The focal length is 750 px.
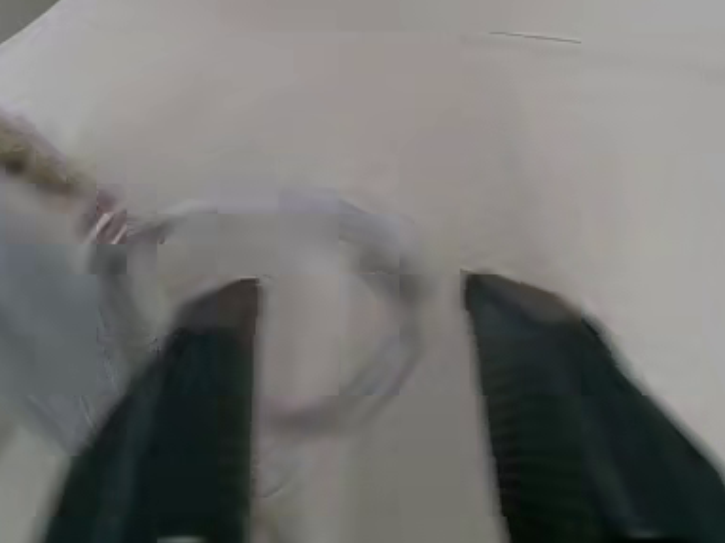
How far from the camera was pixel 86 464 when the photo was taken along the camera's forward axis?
0.067 m

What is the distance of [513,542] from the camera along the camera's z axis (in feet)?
0.268

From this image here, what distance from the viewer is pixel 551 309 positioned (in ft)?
0.272

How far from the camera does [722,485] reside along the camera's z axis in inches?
2.65

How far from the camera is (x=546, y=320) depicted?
8.1cm

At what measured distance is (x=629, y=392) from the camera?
0.239 feet

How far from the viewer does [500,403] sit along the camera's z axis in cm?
8.7

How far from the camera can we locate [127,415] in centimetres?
6.9
